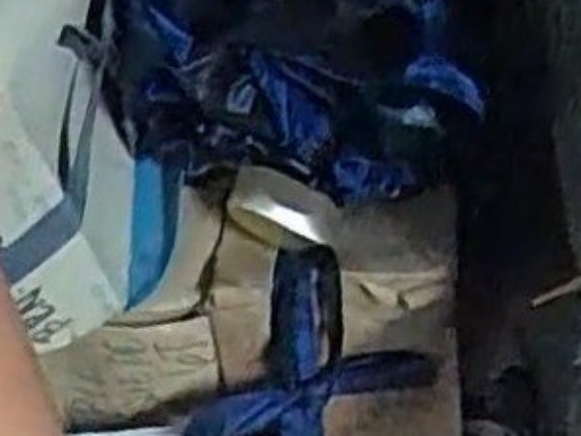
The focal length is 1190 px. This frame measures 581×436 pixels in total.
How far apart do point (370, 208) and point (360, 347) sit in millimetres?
71

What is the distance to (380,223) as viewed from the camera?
1.852 feet

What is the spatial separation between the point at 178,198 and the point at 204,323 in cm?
6.7

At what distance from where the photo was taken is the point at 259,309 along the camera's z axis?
52.0 centimetres

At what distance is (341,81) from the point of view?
0.53 meters

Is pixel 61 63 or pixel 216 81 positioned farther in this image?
pixel 216 81

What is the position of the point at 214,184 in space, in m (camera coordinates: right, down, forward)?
(-0.037, -0.016, 0.577)

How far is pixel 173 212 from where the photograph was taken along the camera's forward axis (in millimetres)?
561

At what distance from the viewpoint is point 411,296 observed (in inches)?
20.28

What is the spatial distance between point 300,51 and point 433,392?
0.561 ft

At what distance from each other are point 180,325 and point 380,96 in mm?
135

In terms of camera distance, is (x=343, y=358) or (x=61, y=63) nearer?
(x=61, y=63)

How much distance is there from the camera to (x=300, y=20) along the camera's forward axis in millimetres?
502

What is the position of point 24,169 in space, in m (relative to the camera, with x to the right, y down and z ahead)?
(-0.104, -0.019, 0.459)

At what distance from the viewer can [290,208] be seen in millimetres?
534

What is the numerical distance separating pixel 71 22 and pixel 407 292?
18.2cm

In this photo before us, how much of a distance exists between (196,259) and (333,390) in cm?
8.7

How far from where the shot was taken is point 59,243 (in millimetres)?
490

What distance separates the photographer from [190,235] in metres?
0.56

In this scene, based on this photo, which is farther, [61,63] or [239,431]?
[239,431]

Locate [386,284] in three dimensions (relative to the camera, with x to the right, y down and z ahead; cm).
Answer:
(4.1, 2.9, 51.9)
